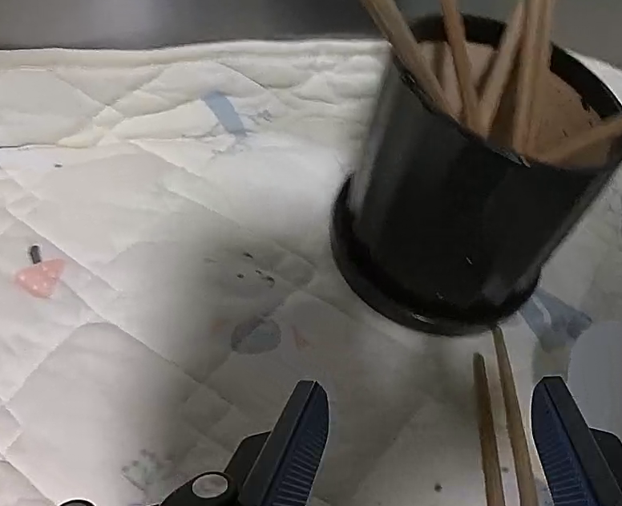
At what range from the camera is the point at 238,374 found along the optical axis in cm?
20.6

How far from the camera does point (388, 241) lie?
8.01 inches

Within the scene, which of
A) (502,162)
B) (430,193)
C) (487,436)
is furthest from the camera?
(487,436)

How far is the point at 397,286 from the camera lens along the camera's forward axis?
0.217m

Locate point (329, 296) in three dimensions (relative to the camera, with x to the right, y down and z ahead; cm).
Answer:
(0.9, 2.0, 23.2)

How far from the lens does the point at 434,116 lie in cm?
15.0

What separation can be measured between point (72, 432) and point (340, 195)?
0.171 metres

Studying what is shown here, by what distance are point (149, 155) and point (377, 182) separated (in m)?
0.146

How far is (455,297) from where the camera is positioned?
0.207 metres

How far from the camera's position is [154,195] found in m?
0.255

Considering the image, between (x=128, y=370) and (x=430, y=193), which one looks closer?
(x=430, y=193)

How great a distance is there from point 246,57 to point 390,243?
0.144m

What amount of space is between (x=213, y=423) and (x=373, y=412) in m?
0.068

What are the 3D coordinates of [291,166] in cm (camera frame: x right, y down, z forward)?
(-1.2, -4.8, 27.6)

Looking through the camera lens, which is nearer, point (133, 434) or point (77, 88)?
point (133, 434)

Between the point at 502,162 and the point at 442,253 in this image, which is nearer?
the point at 502,162

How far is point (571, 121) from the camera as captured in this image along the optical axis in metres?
0.200

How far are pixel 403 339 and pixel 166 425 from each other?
113mm

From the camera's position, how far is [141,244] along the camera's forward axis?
9.33 inches

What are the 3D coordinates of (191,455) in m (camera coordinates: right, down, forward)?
(-0.051, 0.079, 0.183)

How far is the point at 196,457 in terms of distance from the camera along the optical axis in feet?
0.601

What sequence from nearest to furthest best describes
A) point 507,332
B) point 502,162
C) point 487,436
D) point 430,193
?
point 502,162 → point 430,193 → point 487,436 → point 507,332

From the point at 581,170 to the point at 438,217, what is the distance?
5.5 centimetres
